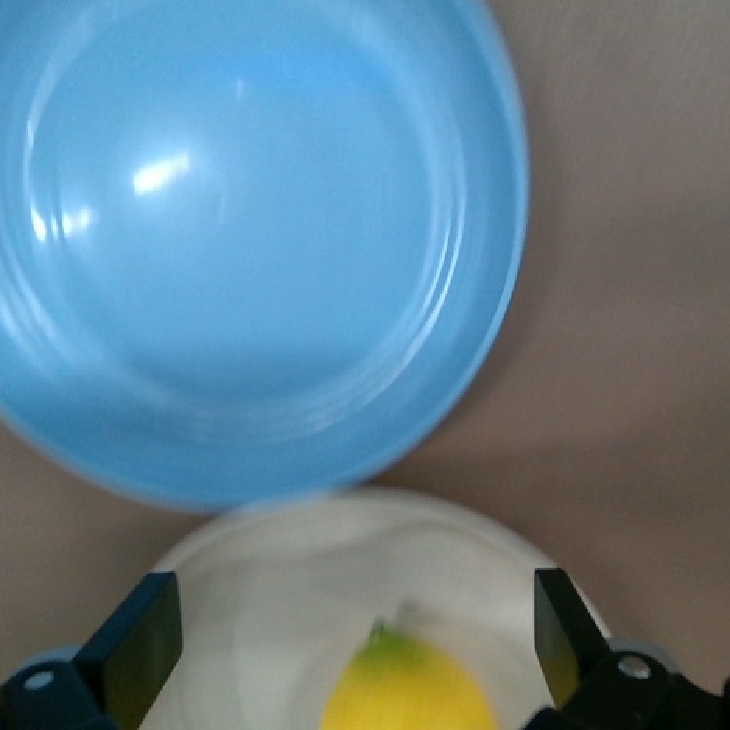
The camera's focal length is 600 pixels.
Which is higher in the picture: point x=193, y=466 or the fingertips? point x=193, y=466
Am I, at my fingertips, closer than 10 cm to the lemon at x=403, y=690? yes
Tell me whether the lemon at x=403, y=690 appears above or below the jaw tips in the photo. below
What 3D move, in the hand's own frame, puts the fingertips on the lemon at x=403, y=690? right: 1.3 cm, down: 6.2 cm and forward: 4.0 cm
